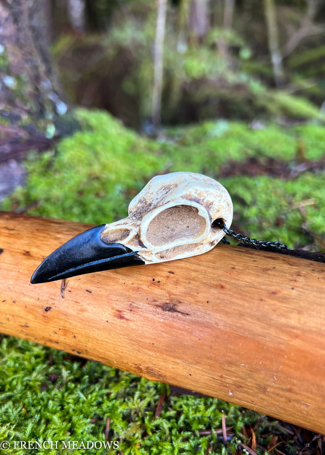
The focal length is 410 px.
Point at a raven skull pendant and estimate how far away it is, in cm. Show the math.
Pixel: (148, 228)
Edges: (31, 280), (229, 197)
Size in pixels = sqrt((229 - 31)**2 + (280 - 197)**2) = 215 px
Physical size ~ 7.2 cm
Distance from the camera = focal length * physical size / size in pixels = 410 * 7.2 / 215 = 13.7 cm
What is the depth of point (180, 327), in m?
0.126
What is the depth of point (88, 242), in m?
0.136
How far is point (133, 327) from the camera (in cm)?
13.0
